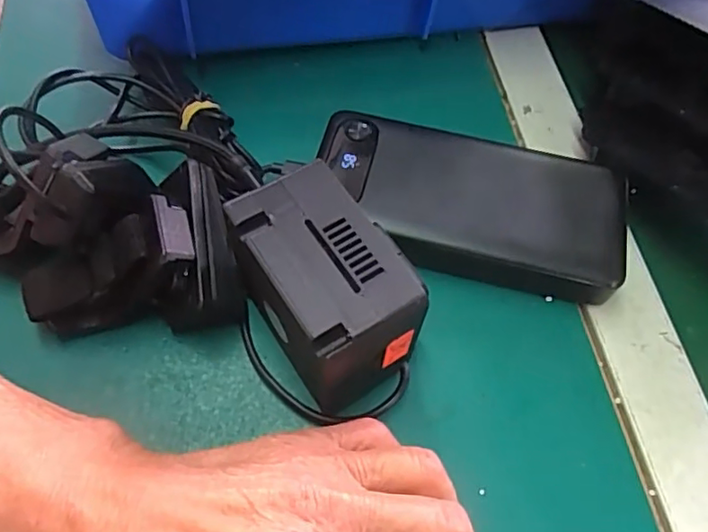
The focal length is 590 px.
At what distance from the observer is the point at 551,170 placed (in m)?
0.299

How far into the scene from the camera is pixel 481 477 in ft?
0.803

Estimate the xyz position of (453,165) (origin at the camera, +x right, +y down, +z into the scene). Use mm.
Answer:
(50, -51, 298)

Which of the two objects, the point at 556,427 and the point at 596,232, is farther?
the point at 596,232

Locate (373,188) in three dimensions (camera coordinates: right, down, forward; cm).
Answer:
(0.9, -3.7, 28.5)

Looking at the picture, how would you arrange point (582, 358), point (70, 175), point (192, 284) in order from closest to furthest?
point (70, 175) → point (192, 284) → point (582, 358)

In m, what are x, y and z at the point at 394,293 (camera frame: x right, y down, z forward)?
(0.014, 0.010, 0.205)

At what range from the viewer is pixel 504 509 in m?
0.239

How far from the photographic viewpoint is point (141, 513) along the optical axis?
18.1cm

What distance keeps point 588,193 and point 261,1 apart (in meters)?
0.197

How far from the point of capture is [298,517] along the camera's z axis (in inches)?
6.95

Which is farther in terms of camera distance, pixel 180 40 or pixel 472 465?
pixel 180 40

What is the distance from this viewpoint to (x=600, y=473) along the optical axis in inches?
9.84

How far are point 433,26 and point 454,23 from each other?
0.62 inches

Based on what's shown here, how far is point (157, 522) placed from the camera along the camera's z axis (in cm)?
17.9

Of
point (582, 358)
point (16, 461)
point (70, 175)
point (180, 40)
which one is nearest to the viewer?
point (16, 461)

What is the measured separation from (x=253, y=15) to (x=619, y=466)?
288 millimetres

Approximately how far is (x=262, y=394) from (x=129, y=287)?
0.238ft

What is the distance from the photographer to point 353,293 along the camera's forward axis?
205 mm

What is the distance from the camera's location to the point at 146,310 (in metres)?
0.260

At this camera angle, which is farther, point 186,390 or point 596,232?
point 596,232

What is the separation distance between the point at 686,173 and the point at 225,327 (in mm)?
233

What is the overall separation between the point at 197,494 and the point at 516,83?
297 millimetres
